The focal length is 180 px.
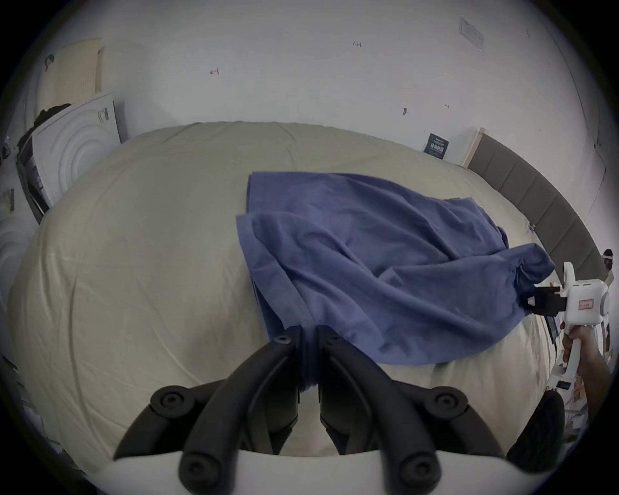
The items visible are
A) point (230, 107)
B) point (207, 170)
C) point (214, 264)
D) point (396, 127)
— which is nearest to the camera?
point (214, 264)

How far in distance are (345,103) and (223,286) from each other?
0.96 meters

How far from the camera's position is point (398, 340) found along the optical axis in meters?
0.15

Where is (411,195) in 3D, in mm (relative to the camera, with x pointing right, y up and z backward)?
(169, 87, -268)

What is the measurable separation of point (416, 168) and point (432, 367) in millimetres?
550

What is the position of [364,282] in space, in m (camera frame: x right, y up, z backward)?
(0.052, -0.033, -0.169)

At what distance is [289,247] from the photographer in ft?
0.57

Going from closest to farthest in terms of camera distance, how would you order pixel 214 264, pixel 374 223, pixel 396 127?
pixel 214 264
pixel 374 223
pixel 396 127

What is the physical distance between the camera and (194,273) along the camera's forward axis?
0.517ft

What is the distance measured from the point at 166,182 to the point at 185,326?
278mm

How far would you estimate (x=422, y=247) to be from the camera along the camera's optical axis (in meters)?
0.22

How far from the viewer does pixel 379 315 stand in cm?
16.4

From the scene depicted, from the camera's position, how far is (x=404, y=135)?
32.62 inches

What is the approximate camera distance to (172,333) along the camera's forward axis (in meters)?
0.12

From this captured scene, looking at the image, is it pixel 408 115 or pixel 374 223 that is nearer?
pixel 374 223

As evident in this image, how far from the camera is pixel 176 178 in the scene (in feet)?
0.88

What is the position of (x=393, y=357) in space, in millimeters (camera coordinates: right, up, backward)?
(80, -104, -142)

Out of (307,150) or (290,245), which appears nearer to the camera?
(290,245)

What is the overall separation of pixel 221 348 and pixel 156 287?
93mm

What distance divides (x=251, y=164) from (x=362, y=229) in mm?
247

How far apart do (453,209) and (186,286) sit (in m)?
0.42

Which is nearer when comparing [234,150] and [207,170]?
[207,170]

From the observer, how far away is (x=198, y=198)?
9.17 inches
